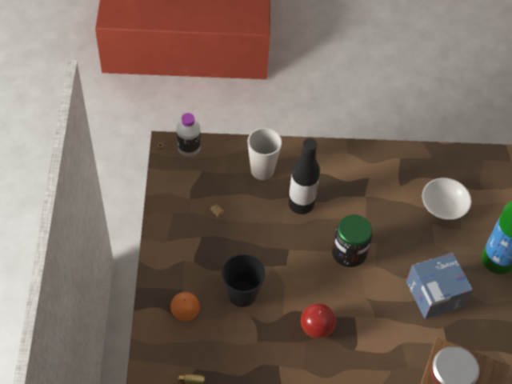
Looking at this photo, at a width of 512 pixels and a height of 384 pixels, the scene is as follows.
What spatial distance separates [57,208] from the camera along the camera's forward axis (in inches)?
74.57

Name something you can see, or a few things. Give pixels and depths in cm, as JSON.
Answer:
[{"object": "bowl", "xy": [446, 198], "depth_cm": 217.1}, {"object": "box", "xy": [438, 286], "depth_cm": 196.4}]

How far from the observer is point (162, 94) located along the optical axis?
10.394ft

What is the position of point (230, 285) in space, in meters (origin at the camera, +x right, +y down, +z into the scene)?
(-0.054, 0.200, 2.022)

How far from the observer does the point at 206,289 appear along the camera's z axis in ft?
6.64

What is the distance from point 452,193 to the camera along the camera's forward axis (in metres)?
2.17

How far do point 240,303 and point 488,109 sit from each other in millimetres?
1543

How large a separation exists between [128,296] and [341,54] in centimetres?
116.4

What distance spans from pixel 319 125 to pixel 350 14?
0.52 metres

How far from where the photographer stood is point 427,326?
1998 millimetres

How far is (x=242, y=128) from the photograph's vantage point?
3.10m

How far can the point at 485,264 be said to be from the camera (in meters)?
2.08

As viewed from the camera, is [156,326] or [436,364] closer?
[436,364]

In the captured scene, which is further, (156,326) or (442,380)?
(156,326)

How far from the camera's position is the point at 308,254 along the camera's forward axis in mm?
2081

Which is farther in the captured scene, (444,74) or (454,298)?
(444,74)

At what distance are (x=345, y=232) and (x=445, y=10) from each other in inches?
66.67

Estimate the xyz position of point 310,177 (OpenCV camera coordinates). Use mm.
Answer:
(115, -32, 2017)
